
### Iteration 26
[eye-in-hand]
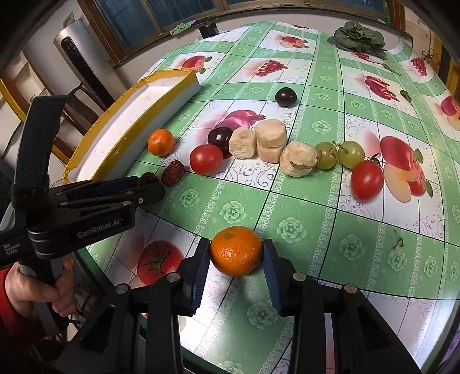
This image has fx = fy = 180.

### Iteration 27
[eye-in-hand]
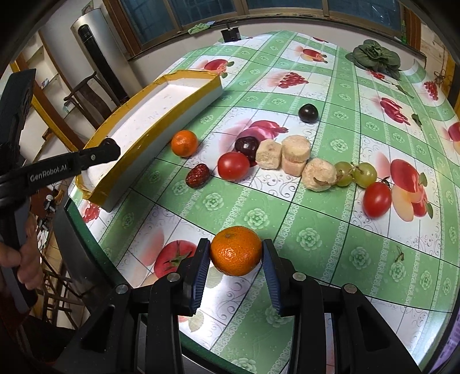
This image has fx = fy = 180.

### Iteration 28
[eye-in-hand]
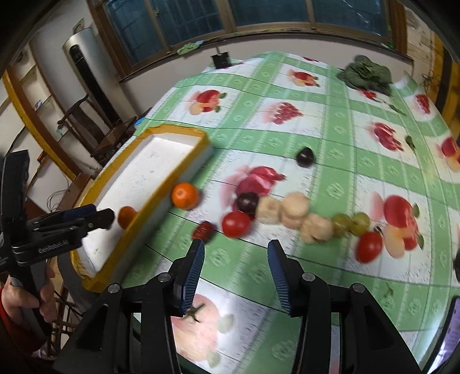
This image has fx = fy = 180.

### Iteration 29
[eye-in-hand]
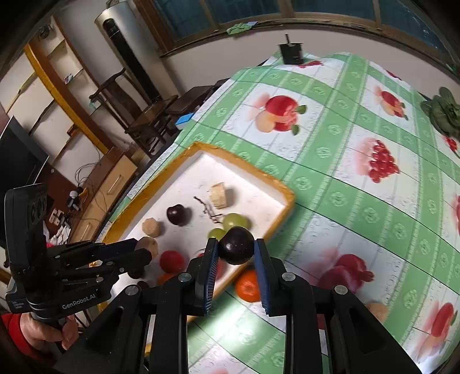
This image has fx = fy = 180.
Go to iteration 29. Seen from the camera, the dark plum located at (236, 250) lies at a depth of 11 centimeters.
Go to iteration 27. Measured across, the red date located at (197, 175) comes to 3 centimeters.
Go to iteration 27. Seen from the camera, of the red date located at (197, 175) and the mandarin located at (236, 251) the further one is the red date.
